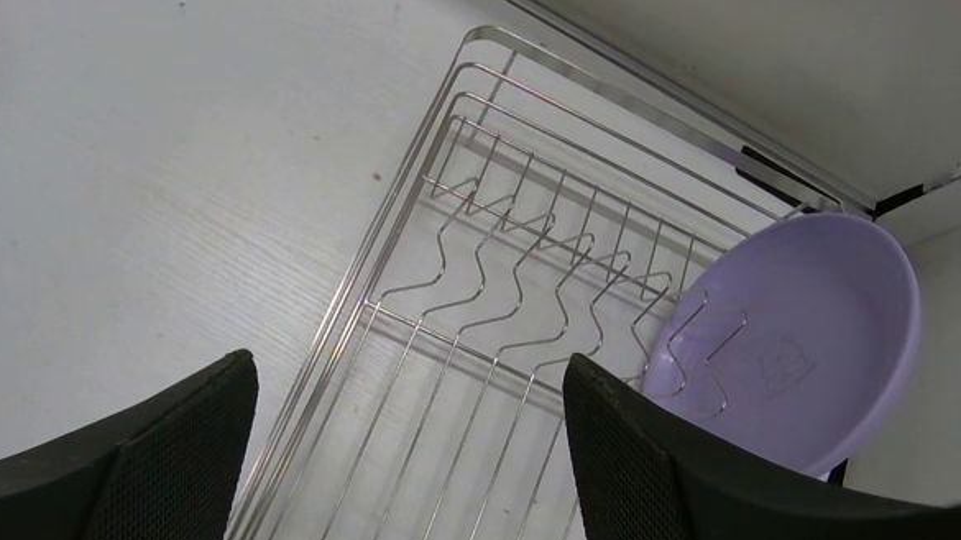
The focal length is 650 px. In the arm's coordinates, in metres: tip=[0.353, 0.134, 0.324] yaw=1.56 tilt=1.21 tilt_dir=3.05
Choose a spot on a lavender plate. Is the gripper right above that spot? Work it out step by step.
Lavender plate: at (797, 338)
Where the gripper would land: (330, 459)
Offset right in the picture ≈ 0.282 m
Offset up in the picture ≈ 0.072 m
Picture right, in the arm's axes = (cos(yaw), sin(yaw)) = (cos(1.56), sin(1.56)) = (0.011, 1.000)
Picture up, in the arm's axes = (-sin(yaw), cos(yaw)) = (-1.000, 0.011)
Move = offset right × picture right + offset up × picture up = 0.282 × (0.011, 1.000) + 0.072 × (-1.000, 0.011) = (-0.069, 0.283) m
Target = tip + move = (0.353, 0.134) + (-0.069, 0.283) = (0.284, 0.417) m
Length of the move = √((-0.069)² + 0.283²) = 0.291 m
Lined up (within 0.02 m)? 0.291 ≥ 0.02, so no
